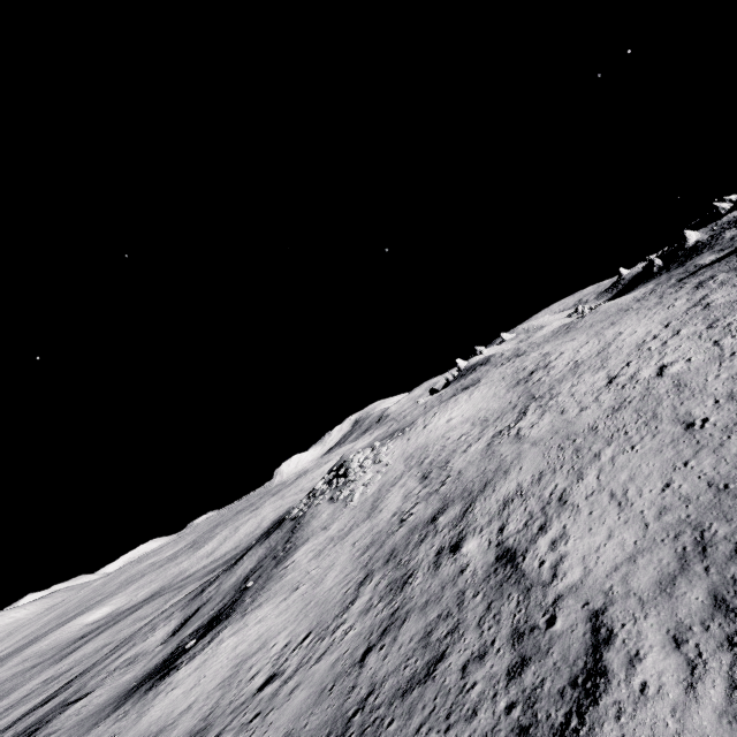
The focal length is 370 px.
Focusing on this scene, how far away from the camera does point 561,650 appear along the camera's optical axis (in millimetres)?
9883

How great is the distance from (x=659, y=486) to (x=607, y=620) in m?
6.07

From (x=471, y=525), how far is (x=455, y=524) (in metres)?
1.22

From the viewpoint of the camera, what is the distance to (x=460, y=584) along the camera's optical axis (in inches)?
590

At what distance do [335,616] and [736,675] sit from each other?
15.3m

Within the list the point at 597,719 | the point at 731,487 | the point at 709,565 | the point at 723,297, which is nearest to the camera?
the point at 597,719

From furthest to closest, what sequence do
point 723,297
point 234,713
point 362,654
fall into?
1. point 723,297
2. point 234,713
3. point 362,654

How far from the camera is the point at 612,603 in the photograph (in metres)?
10.3

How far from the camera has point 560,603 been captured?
37.3 feet

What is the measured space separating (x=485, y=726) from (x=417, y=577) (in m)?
8.14

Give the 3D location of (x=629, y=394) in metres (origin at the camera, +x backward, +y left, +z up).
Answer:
(-21.28, -15.06, -1.50)

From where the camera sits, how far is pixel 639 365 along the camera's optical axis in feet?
78.6

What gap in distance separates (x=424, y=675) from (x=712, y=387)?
17.7 m

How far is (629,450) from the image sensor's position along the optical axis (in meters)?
16.5

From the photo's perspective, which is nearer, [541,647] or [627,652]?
[627,652]

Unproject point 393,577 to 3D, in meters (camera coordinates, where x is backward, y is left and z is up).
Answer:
(-18.31, -1.23, -10.39)

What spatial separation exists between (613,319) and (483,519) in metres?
33.4

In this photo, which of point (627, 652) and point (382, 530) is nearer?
point (627, 652)

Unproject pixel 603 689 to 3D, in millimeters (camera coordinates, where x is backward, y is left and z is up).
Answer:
(-8367, -5347, -7282)

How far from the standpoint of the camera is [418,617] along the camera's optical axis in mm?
14500

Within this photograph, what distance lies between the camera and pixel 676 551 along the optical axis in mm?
10719

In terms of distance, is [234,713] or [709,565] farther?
[234,713]

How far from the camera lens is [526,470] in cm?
2030
